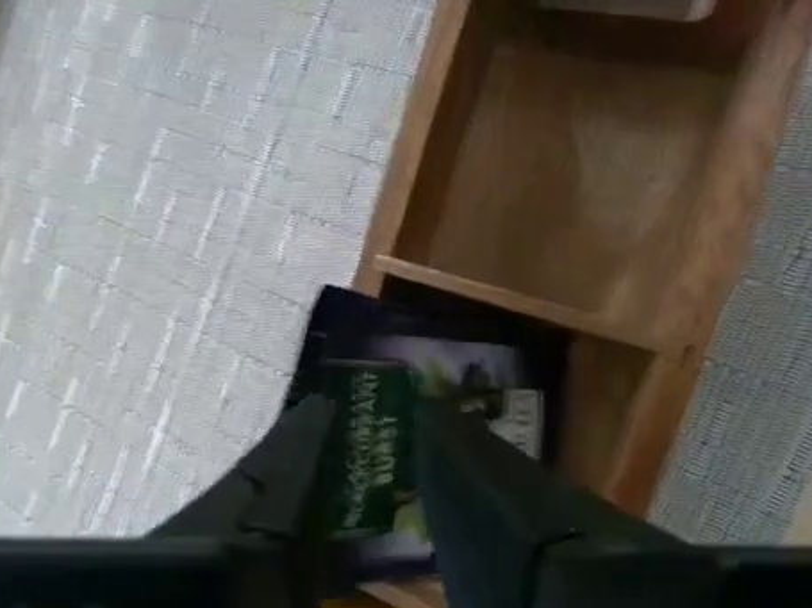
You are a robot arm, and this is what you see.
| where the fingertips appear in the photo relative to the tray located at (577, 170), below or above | Below. |
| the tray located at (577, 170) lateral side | Right. |
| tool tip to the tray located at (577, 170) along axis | 3.0 in. |
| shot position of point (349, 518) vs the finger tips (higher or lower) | Lower. |
